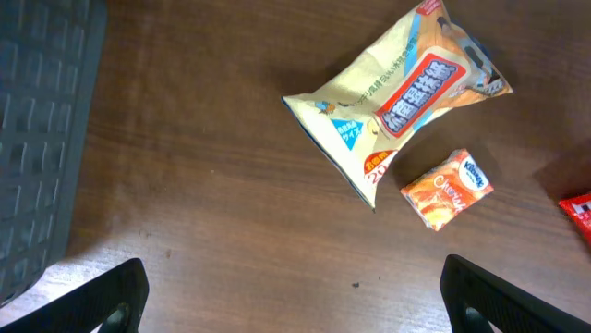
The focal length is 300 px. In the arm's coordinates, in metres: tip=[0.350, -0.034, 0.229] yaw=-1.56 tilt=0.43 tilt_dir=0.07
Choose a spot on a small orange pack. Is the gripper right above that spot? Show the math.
Small orange pack: pixel (454, 185)
Where the gripper would land: (301, 191)
Error right in the picture ≈ 0.154 m
Error up in the picture ≈ 0.011 m
Picture right, in the arm's axes = (cos(yaw), sin(yaw)) = (cos(-1.56), sin(-1.56)) = (0.011, -1.000)
Picture up, in the arm's axes = (-sin(yaw), cos(yaw)) = (1.000, 0.011)
Move = error right × picture right + error up × picture up = 0.154 × (0.011, -1.000) + 0.011 × (1.000, 0.011) = (0.013, -0.154) m
New position = tip + move = (0.350, -0.034) + (0.013, -0.154) = (0.363, -0.188) m
Length of the move = √(0.013² + (-0.154)²) = 0.155 m
Lined up (within 0.02 m)? 0.155 ≥ 0.02, so no
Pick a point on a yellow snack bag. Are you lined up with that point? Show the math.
Yellow snack bag: pixel (423, 73)
Where the gripper would land: (301, 191)
Error right in the picture ≈ 0.114 m
Error up in the picture ≈ 0.118 m
Picture right, in the arm's axes = (cos(yaw), sin(yaw)) = (cos(-1.56), sin(-1.56)) = (0.011, -1.000)
Picture up, in the arm's axes = (-sin(yaw), cos(yaw)) = (1.000, 0.011)
Move = error right × picture right + error up × picture up = 0.114 × (0.011, -1.000) + 0.118 × (1.000, 0.011) = (0.119, -0.113) m
New position = tip + move = (0.350, -0.034) + (0.119, -0.113) = (0.469, -0.147) m
Length of the move = √(0.119² + (-0.113)²) = 0.164 m
Lined up (within 0.02 m)? 0.164 ≥ 0.02, so no
